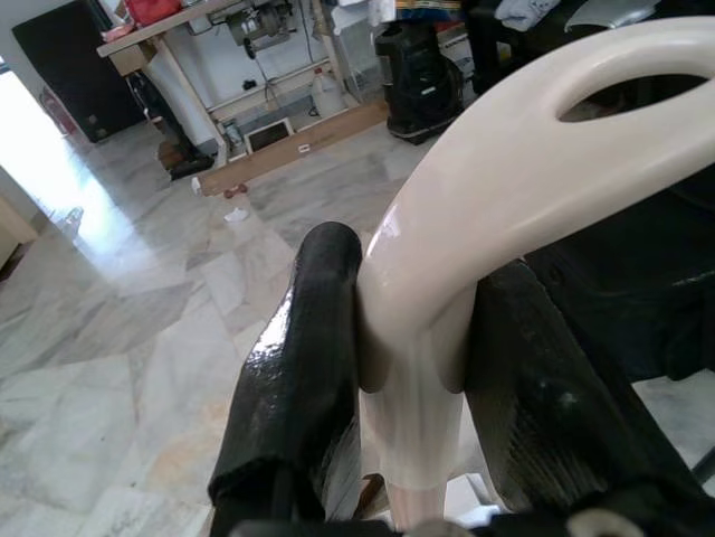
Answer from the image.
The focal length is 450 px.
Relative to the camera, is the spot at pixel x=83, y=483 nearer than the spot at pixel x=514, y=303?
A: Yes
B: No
B
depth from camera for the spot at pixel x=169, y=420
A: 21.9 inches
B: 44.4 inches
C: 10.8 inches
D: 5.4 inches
B
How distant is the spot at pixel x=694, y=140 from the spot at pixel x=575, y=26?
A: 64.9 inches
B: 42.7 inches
B
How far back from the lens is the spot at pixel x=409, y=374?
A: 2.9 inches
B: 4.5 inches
A
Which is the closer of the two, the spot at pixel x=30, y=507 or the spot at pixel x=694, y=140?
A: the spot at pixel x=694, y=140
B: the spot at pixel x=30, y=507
A
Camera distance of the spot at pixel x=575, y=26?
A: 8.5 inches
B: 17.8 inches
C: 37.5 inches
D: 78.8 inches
C
